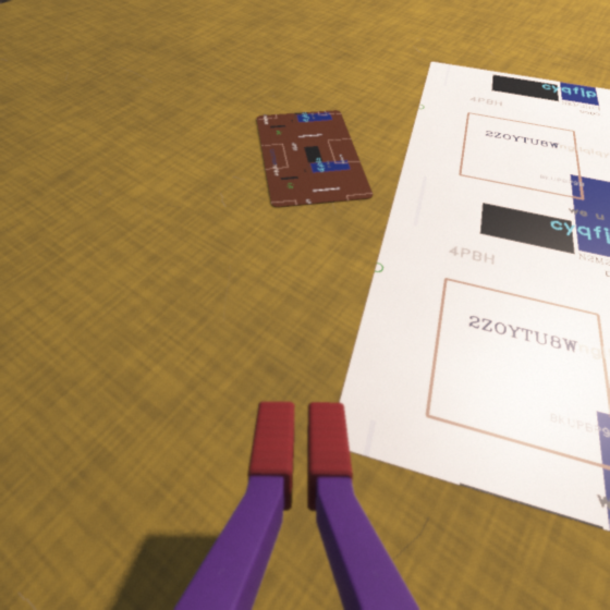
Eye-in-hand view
How far does the card at (x=310, y=159) lie from the point of view of this shot, in centimetres? Roughly is fine.
It's 24 cm away.

How far does the camera sit from the spot at pixel (x=405, y=370), in centimetres? Roughly is fine.
16 cm, roughly.

Could you check which is nearer to the camera, the spot at pixel (x=440, y=301) or the spot at pixel (x=400, y=203)?
The spot at pixel (x=440, y=301) is in front.

Of the spot at pixel (x=531, y=334) and the spot at pixel (x=232, y=441), which has the smaller depth?
The spot at pixel (x=232, y=441) is closer.

